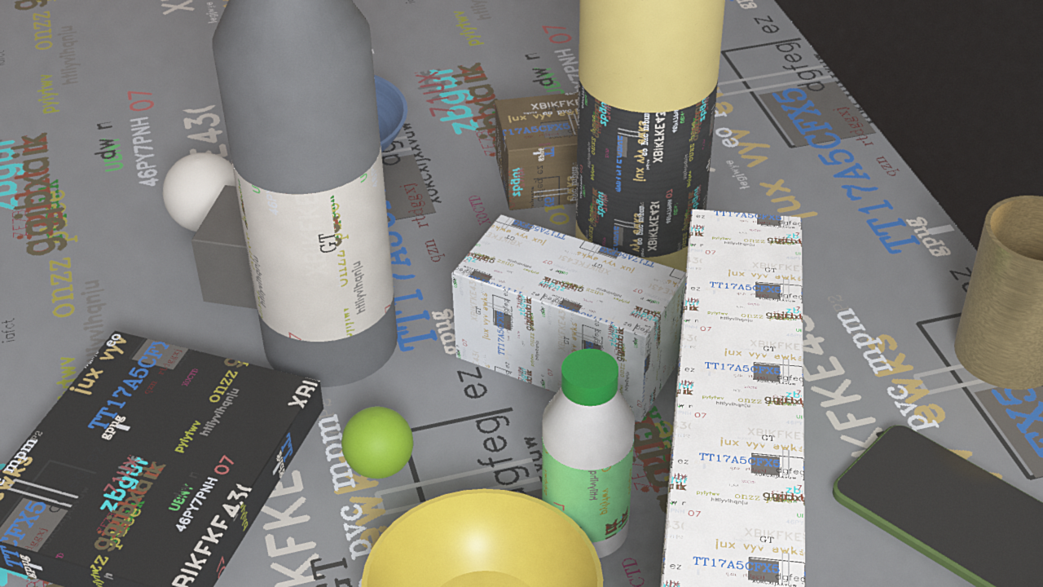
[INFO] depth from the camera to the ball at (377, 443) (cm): 86
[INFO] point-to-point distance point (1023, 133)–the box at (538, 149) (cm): 56
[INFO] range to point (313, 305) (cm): 90
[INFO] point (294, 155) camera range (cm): 83
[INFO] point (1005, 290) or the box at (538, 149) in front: point (1005, 290)
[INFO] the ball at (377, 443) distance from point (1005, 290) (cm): 39
